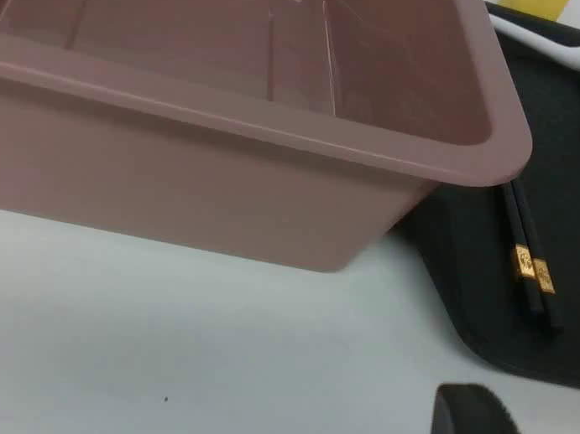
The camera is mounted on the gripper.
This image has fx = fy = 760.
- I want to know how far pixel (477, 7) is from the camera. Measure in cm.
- Around 31.4 centimeters.
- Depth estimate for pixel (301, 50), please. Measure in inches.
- Maybe 16.7 inches.
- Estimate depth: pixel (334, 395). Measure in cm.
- It's about 26.6 centimeters away.
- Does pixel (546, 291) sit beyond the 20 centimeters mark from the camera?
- yes
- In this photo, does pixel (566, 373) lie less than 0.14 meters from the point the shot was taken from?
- no
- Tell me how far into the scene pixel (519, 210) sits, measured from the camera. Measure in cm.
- I'd say 37.5 centimeters.
